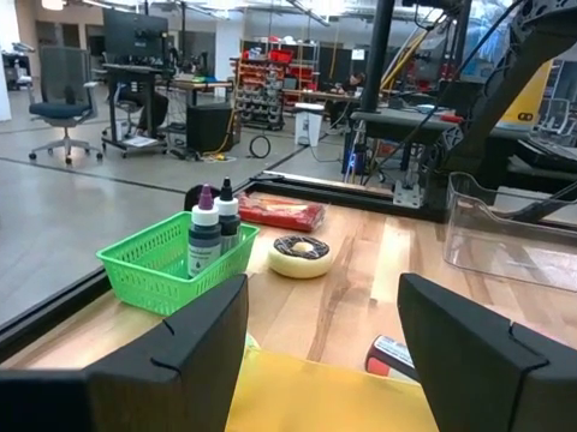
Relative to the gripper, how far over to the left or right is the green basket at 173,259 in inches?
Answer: left: 6.2
